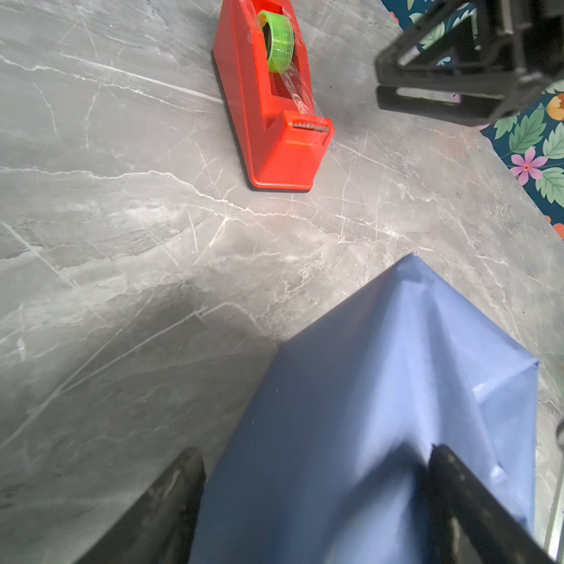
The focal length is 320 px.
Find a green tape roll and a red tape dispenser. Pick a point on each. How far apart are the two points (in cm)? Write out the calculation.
Green tape roll: pixel (274, 22), depth: about 24.8 cm
Red tape dispenser: pixel (284, 134), depth: about 22.9 cm
Gap across the image: about 9.1 cm
Depth gap = 24.8 - 22.9 = 1.9 cm
Total distance = sqrt(gap across the image^2 + depth gap^2) = sqrt(9.1^2 + 1.9^2) = 9.3 cm
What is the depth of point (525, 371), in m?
0.130
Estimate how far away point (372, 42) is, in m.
0.490
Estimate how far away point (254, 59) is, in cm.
24.4
